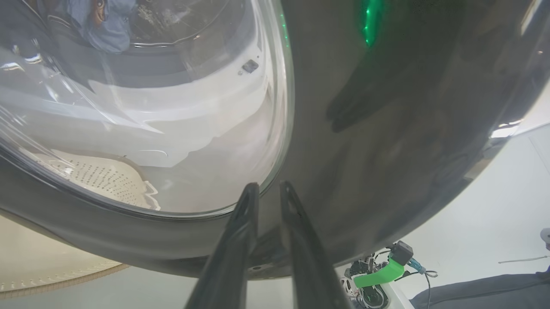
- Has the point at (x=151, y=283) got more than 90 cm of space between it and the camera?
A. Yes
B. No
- B. No
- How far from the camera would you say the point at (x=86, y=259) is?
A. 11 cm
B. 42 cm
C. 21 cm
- B. 42 cm
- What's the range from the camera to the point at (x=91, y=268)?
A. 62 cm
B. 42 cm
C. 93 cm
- B. 42 cm
